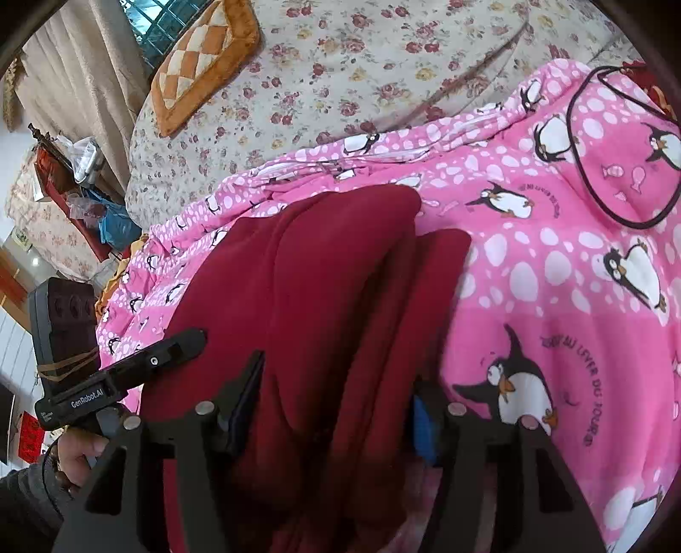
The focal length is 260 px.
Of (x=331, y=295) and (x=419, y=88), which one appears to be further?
(x=419, y=88)

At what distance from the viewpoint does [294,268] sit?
122 mm

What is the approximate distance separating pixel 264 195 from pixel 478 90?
0.373m

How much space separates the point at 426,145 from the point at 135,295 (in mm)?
792

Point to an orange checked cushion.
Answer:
[204,55]

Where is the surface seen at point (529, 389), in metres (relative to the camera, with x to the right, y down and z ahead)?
(0.077, 0.038, 0.073)

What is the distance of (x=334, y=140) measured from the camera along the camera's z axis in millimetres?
322

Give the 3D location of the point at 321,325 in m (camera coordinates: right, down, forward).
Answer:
(-0.003, 0.013, 0.097)

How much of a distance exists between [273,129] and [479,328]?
1.436 feet

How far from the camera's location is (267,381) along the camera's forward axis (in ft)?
0.314

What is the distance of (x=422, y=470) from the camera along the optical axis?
76 mm

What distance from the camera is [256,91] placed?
375 mm

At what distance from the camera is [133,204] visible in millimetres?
798

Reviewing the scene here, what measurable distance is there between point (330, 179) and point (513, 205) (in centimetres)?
25.1

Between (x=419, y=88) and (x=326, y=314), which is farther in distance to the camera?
(x=419, y=88)

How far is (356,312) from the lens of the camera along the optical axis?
10.4cm

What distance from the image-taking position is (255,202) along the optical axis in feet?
1.425

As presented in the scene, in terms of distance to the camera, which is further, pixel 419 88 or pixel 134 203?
pixel 134 203
